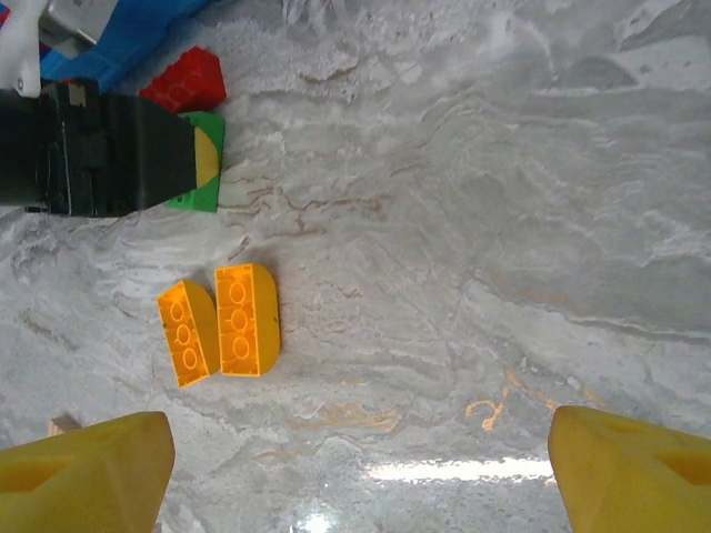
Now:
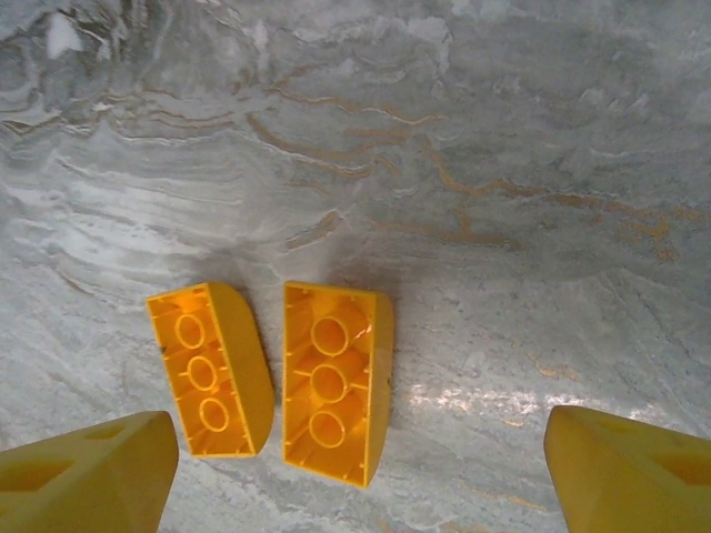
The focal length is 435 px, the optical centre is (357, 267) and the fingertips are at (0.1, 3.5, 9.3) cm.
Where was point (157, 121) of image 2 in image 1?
[167, 208]
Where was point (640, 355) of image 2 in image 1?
[385, 274]
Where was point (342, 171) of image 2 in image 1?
[249, 213]
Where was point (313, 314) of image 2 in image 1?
[230, 283]
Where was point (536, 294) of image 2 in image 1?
[336, 254]
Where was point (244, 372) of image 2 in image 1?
[204, 330]
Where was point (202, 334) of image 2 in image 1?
[182, 311]
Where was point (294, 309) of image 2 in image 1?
[221, 282]
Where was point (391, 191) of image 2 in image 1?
[270, 217]
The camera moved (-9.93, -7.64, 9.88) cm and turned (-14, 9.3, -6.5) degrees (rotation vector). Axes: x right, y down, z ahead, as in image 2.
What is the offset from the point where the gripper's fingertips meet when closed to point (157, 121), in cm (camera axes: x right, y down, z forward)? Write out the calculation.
Same point in image 1: (167, 208)
Lens distortion: small
Without the rotation = (167, 208) rotated by (14, -9.3, 6.5) degrees = (72, 52)
Shift in x = 72 − 157 = -85 px
Pixels from centre = 72 − 357 = -285 px
Depth = (focal length × move right − pixels from centre × move ahead) / shift = (435 × (-9.93) − (-285) × 9.88) / (-85) = (-4319.55 − (-2815.8)) / (-85) = -1503.75 / (-85) = 17.7 cm
Right of the camera = (x − centre x) × depth / focal length = (157 − 357) × 17.7 / 435 = -8.1 cm
Down from the camera = (y − centre y) × depth / focal length = (121 − 267) × 17.7 / 435 = -5.9 cm
Offset = (right, down, depth) − fingertips = (-8.1, -5.9, 17.7) − (0.1, 3.5, 9.3) = (-8.2, -9.4, 8.4) cm
Would the fingertips close on that exact spot? no
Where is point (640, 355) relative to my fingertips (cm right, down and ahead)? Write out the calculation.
Same point in image 1: (385, 274)
Lens distortion: small
Without the rotation = (385, 274) rotated by (14, -9.3, 6.5) degrees = (319, 165)
Shift in x = 319 − 640 = -321 px
Pixels from centre = 319 − 357 = -38 px
Depth = (focal length × move right − pixels from centre × move ahead) / shift = (435 × (-9.93) − (-38) × 9.88) / (-321) = (-4319.55 − (-375.44)) / (-321) = -3944.11 / (-321) = 12.3 cm
Right of the camera = (x − centre x) × depth / focal length = (640 − 357) × 12.3 / 435 = 8.0 cm
Down from the camera = (y − centre y) × depth / focal length = (355 − 267) × 12.3 / 435 = 2.5 cm
Offset = (right, down, depth) − fingertips = (8.0, 2.5, 12.3) − (0.1, 3.5, 9.3) = (7.9, -1.0, 3.0) cm
Would the fingertips close on that exact spot? no
